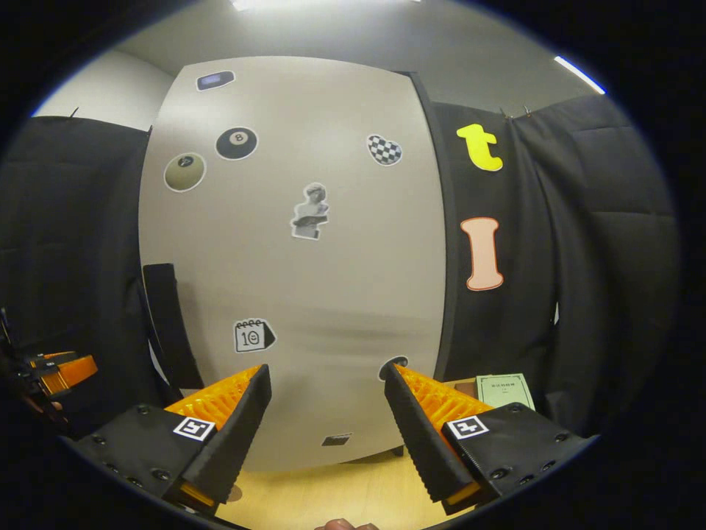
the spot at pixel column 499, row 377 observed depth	57 centimeters
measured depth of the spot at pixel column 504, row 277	82 centimeters
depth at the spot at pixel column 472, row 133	83 centimeters
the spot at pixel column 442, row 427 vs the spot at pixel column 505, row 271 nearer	the spot at pixel column 442, row 427
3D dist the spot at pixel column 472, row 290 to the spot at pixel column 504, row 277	17 centimeters
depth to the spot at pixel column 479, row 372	83 centimeters
